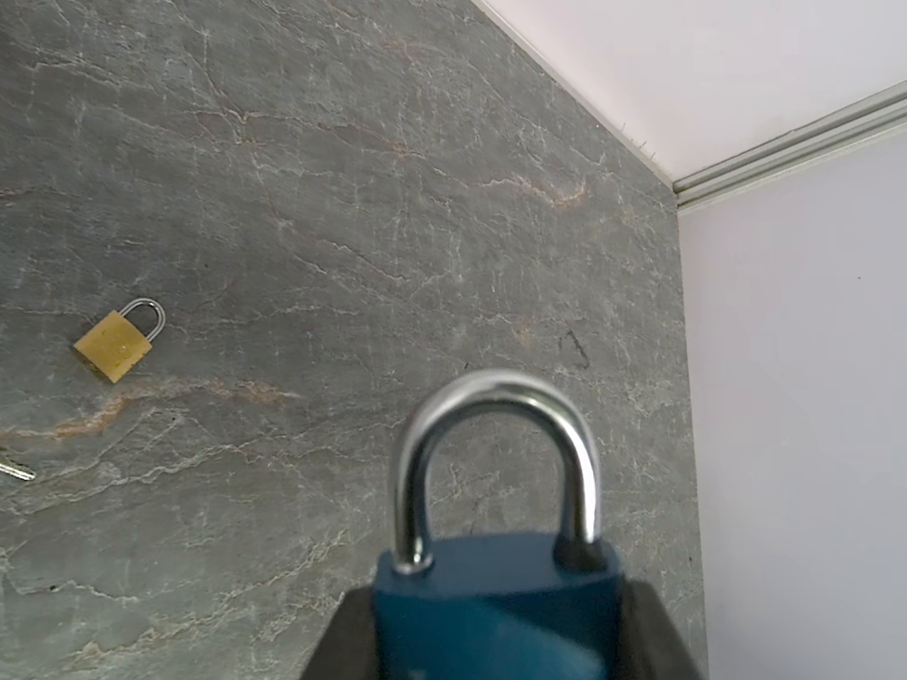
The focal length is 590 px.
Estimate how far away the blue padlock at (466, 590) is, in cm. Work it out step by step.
Physical span ≈ 3.5 cm
Edges: (374, 590), (618, 590)
Apparent span = 618 - 374 = 244 px
Distance from the camera = focal length × physical span / apparent span = 590 × 3.5 / 244 = 8.5 cm
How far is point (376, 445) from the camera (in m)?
0.386
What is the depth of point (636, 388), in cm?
63.6
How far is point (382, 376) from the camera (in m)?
0.402
